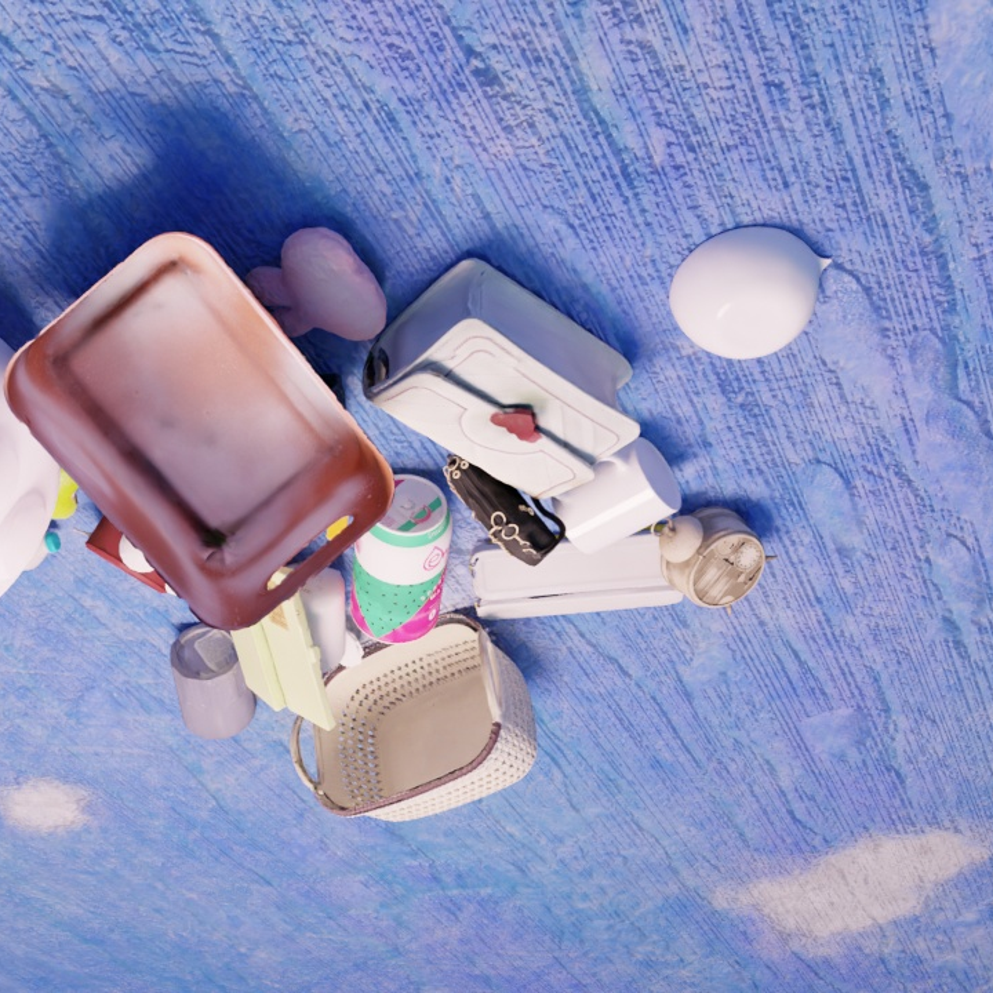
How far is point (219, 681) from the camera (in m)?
1.323
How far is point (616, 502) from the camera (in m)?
1.089
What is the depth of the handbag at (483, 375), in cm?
103.6
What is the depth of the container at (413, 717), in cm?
133.9
